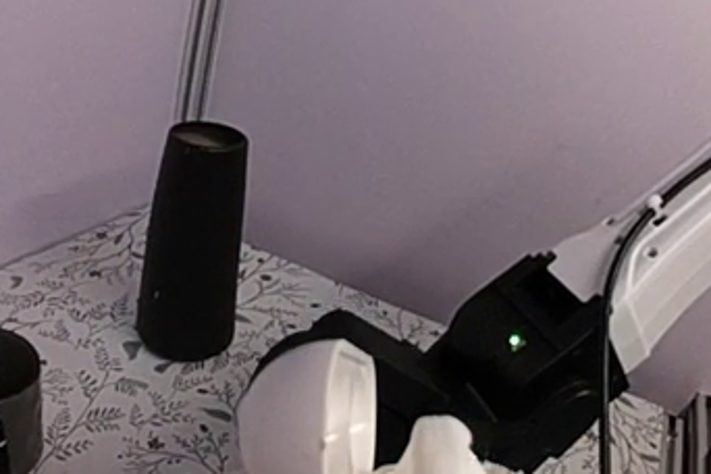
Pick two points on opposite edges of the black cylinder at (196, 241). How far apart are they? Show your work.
True span ≈ 8.5 cm
Edges: (147, 238), (241, 245)
Span in the image = √((241 − 147)² + (245 − 238)²) = 94 px
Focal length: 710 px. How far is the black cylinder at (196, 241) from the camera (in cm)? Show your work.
Depth = focal length × true span ÷ span in the image = 710 × 8.5 ÷ 94 = 64.2 cm
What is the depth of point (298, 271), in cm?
84.9
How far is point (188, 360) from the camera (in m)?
0.626
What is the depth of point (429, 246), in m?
0.859
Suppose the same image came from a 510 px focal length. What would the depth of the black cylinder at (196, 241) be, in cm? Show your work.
Depth = focal length × true span ÷ span in the image = 510 × 8.5 ÷ 94 = 46.1 cm
